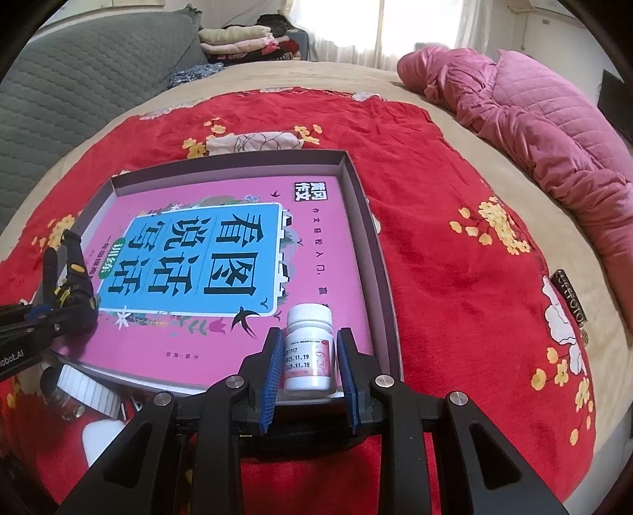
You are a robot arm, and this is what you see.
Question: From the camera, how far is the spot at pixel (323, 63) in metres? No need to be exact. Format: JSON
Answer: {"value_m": 1.07}

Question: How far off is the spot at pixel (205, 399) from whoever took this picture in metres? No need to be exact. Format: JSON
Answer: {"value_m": 0.07}

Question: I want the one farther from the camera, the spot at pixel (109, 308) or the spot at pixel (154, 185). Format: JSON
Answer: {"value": "spot at pixel (154, 185)"}

